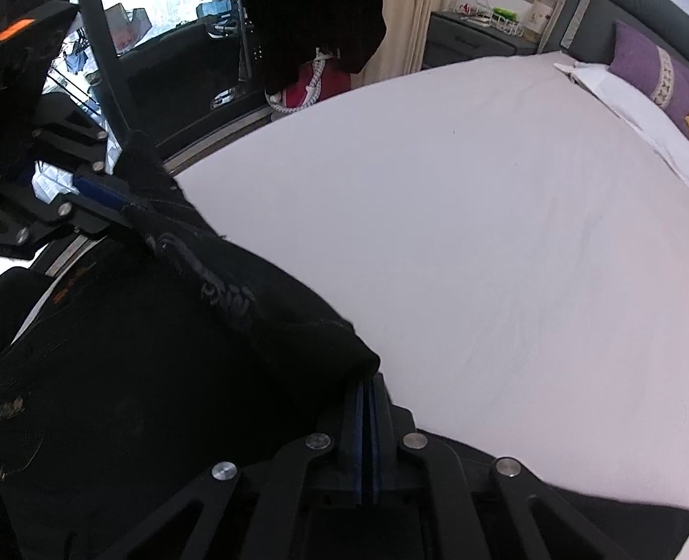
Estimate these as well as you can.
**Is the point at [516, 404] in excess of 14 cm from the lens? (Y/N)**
Y

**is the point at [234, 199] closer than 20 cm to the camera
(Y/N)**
N

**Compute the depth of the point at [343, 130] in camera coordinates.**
33.1 cm

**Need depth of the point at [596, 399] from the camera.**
19.2 cm

